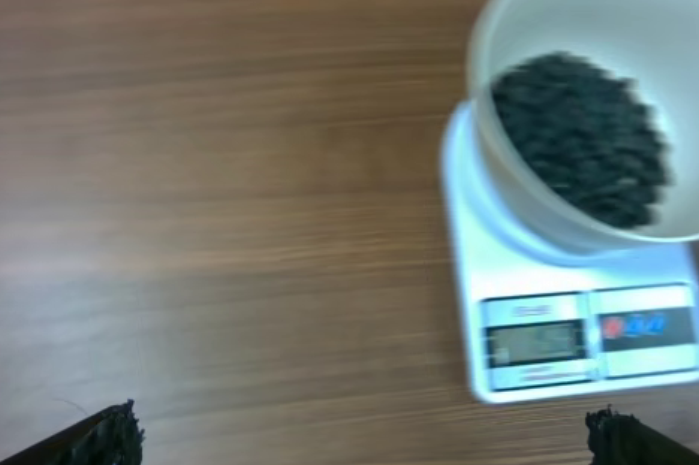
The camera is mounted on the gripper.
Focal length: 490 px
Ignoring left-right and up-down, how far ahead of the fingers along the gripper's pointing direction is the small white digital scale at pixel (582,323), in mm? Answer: About 180 millimeters
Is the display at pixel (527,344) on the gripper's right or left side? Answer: Right
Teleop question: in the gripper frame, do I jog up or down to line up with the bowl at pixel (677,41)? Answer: Up
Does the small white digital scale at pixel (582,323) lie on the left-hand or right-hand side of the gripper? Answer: Right
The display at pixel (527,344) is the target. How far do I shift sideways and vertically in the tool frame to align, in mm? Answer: Right by 91 millimeters, down by 99 millimeters
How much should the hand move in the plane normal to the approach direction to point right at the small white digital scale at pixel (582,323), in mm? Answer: Right by 126 millimeters, down by 91 millimeters
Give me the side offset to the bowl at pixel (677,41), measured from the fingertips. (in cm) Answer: Right by 18.0 centimeters
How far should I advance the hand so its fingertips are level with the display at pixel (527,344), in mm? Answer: About 170 millimeters
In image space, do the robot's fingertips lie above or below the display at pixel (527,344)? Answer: Below
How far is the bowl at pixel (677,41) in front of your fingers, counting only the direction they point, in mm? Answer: About 247 millimeters
